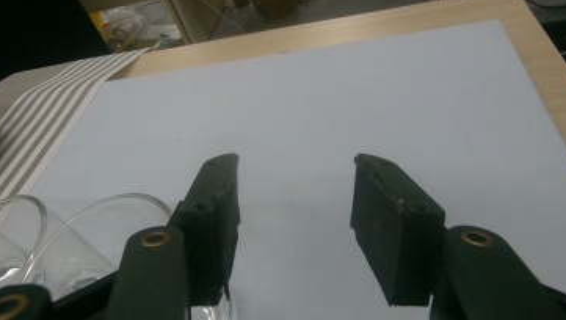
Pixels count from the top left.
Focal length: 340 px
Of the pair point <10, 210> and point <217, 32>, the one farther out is point <217, 32>.
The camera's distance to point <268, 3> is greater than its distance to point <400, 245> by 69.4 inches.
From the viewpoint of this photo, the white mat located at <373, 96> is 11.3 inches away.
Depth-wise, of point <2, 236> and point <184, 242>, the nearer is point <184, 242>.
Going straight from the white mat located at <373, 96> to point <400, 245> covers 9.1 inches.
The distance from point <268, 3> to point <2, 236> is 73.7 inches.
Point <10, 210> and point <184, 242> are 6.8 inches apart.
